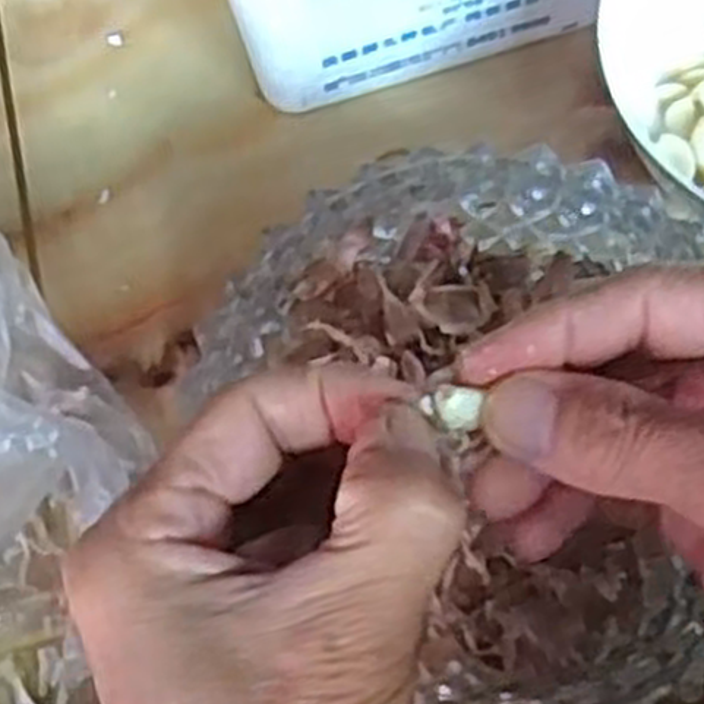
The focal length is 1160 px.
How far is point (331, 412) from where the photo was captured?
0.266 m

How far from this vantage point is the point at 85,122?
1.450 feet

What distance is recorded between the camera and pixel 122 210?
0.430 meters

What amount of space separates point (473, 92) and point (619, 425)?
22.0 centimetres

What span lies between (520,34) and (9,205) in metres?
0.202

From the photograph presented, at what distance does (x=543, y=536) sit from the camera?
0.269 metres

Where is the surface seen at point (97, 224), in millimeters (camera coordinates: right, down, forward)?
(-94, -48, 430)

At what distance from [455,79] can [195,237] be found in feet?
0.381

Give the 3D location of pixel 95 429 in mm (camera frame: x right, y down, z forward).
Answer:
(-81, 23, 377)

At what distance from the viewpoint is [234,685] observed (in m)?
0.240

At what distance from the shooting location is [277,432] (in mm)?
267

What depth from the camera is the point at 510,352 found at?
26.0cm

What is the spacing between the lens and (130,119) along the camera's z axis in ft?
1.450

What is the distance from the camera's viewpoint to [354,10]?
38.0 cm

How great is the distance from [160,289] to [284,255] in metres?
0.060

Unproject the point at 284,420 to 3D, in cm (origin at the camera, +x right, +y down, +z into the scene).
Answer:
(-1.5, 1.5, 26.7)

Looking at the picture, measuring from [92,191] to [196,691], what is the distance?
240 millimetres
